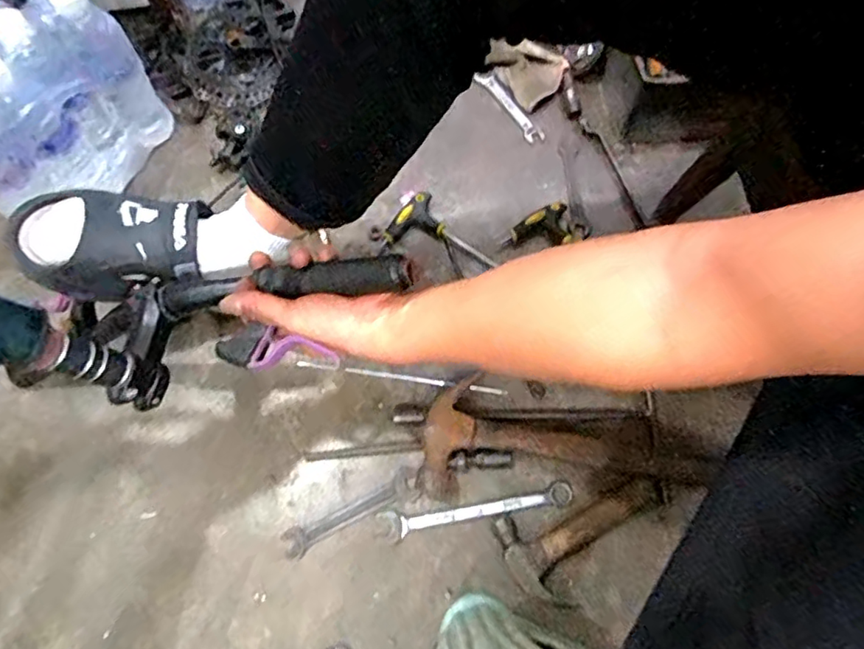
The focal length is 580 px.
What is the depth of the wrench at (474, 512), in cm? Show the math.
Edge pixels: (379, 529), (573, 493)
Actual size across the view ≈ 21.2 cm
Apparent size = √((573 − 379)² + (529 − 493)²) = 197 px
Distance = focal length × actual size / apparent size = 580 × 21.2 / 197 = 62.4 cm
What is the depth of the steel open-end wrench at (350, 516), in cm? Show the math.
Edge pixels: (286, 548), (422, 475)
Actual size across the view ≈ 16.6 cm
Apparent size = √((422 − 286)² + (548 − 475)²) = 154 px
Distance = focal length × actual size / apparent size = 580 × 16.6 / 154 = 62.5 cm
